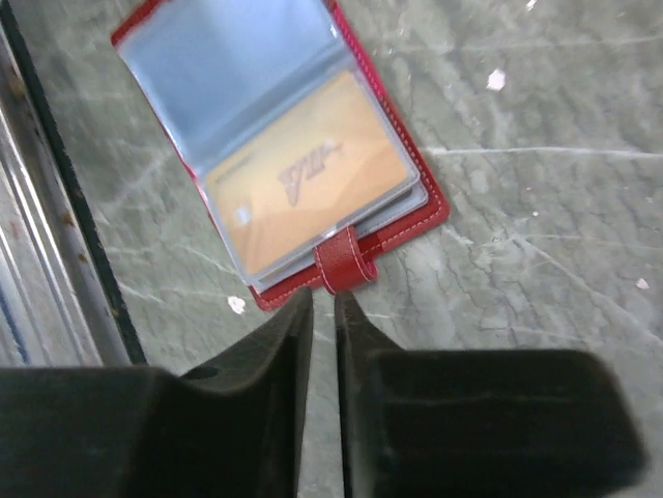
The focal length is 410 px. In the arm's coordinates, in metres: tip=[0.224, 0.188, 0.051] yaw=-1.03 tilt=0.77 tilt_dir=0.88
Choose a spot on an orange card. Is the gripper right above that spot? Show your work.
Orange card: at (300, 176)
Going straight down, the gripper lands at: (349, 276)
Error right in the picture ≈ -0.023 m
Error up in the picture ≈ 0.041 m
Picture right, in the arm's axes = (cos(yaw), sin(yaw)) = (cos(-1.03), sin(-1.03)) = (0.515, -0.857)
Picture up, in the arm's axes = (-sin(yaw), cos(yaw)) = (0.857, 0.515)
Move = error right × picture right + error up × picture up = -0.023 × (0.515, -0.857) + 0.041 × (0.857, 0.515) = (0.023, 0.041) m
New position = tip + move = (0.224, 0.188) + (0.023, 0.041) = (0.247, 0.229) m
Distance to move = √(0.023² + 0.041²) = 0.047 m
Lined up (within 0.02 m)? 0.047 ≥ 0.02, so no
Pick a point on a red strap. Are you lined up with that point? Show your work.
Red strap: at (347, 265)
Going straight down, the gripper lands at: (349, 276)
Error right in the picture ≈ -0.001 m
Error up in the picture ≈ 0.005 m
Picture right, in the arm's axes = (cos(yaw), sin(yaw)) = (cos(-1.03), sin(-1.03)) = (0.515, -0.857)
Picture up, in the arm's axes = (-sin(yaw), cos(yaw)) = (0.857, 0.515)
Move = error right × picture right + error up × picture up = -0.001 × (0.515, -0.857) + 0.005 × (0.857, 0.515) = (0.004, 0.003) m
New position = tip + move = (0.224, 0.188) + (0.004, 0.003) = (0.228, 0.191) m
Distance to move = √(0.004² + 0.003²) = 0.005 m
Lined up (within 0.02 m)? 0.005 < 0.02, so yes
